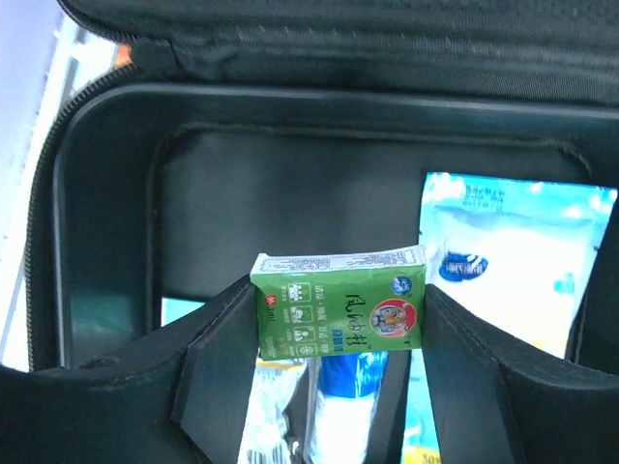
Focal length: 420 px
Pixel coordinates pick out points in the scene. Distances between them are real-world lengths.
The Euclidean distance from point (521,189) to point (273,340) measures 14.8 cm.
From the viewpoint of this photo, point (447,153) is 21.1 cm away.
Measured from the camera, point (401,135) is 20.7 cm away.
In the real scene, point (105,98) and point (447,153) are separated by 15.4 cm, point to point.
